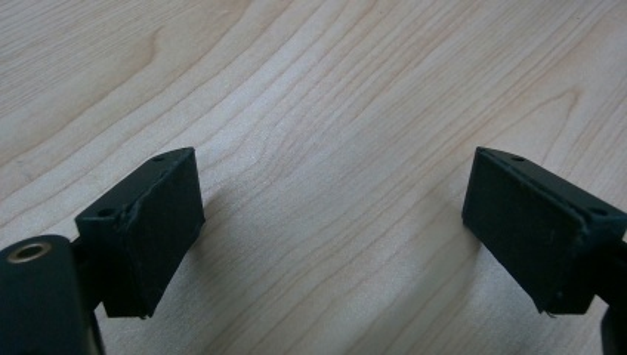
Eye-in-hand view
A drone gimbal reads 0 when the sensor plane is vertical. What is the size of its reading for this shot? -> Around 68°.
